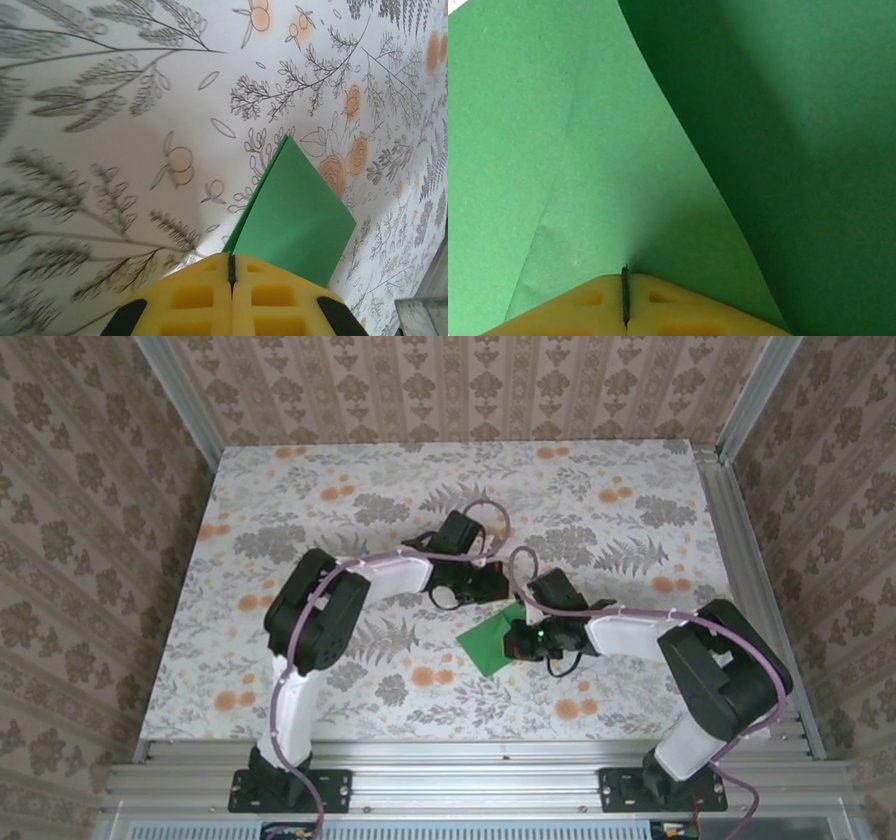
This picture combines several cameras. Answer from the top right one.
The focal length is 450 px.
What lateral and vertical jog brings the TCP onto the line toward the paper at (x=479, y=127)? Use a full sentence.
The in-plane displacement between the gripper axis and the paper at (x=479, y=127) amounts to 3.5 centimeters left and 2.5 centimeters up.
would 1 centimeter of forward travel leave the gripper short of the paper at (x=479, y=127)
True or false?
true
